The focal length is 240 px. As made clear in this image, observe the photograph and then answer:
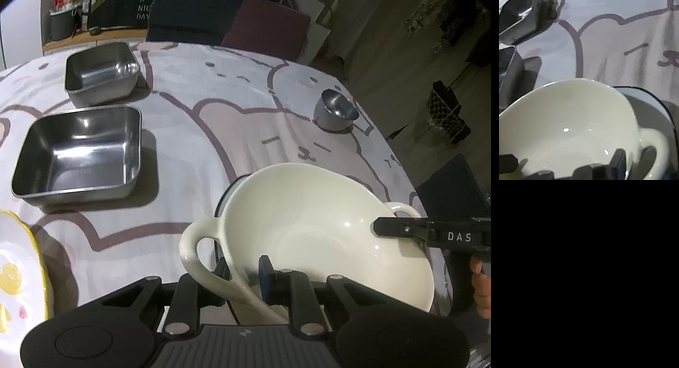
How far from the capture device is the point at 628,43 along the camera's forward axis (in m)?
0.326

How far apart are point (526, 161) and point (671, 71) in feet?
0.622

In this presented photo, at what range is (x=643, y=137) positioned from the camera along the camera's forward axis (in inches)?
5.26

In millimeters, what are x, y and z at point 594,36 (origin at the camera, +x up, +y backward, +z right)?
(82, -365, 7)

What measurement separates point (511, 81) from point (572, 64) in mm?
99

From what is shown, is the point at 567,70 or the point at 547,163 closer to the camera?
the point at 547,163

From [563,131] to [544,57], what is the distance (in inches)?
8.16

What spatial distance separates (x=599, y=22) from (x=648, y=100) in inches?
8.08

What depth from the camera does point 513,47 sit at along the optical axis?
0.371 metres

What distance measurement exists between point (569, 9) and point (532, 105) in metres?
0.274

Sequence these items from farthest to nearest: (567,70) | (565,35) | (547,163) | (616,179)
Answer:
(565,35) → (567,70) → (547,163) → (616,179)

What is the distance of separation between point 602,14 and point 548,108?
0.749ft

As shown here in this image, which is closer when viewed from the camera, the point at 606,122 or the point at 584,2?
the point at 606,122

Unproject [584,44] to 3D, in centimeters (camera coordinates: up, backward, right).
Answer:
(7.1, -36.6, -0.9)

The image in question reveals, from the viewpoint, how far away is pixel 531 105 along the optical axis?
221 millimetres

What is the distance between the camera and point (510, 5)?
1.663ft

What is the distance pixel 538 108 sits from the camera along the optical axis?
220 millimetres

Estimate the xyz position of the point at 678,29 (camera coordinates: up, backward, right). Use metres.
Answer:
(0.083, -0.299, 0.118)

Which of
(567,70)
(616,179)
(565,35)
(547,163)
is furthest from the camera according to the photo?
(565,35)

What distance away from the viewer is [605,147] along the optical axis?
18.2 centimetres

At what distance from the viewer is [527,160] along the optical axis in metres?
0.220

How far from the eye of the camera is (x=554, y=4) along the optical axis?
478 millimetres

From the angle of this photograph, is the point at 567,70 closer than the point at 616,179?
No
